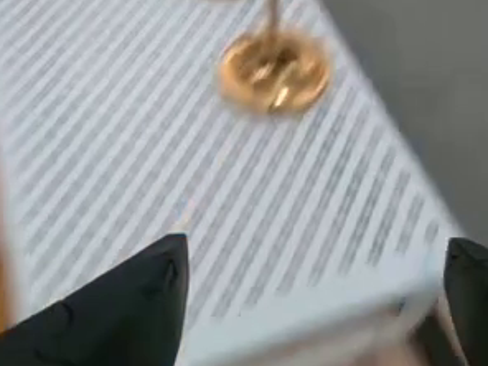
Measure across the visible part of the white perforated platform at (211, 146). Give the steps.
Physical span ≈ 21.7 cm
Edge pixels: (2, 193), (382, 108)
Apparent span = √((382 − 2)² + (193 − 108)²) = 389 px
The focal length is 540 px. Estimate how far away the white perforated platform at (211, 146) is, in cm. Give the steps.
Depth = focal length × physical span ÷ apparent span = 540 × 21.7 ÷ 389 = 30.1 cm
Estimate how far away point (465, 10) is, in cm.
179.3
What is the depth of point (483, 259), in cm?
9.1
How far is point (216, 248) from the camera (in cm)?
26.8
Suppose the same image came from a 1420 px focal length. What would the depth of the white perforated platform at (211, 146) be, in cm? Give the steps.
Depth = focal length × physical span ÷ apparent span = 1420 × 21.7 ÷ 389 = 79.2 cm
